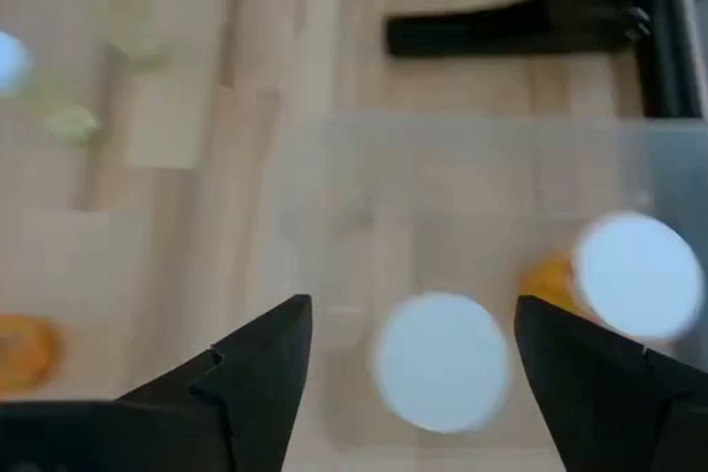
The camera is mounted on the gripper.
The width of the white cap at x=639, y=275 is 4.6 cm.
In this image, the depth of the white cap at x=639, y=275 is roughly 14.7 cm.
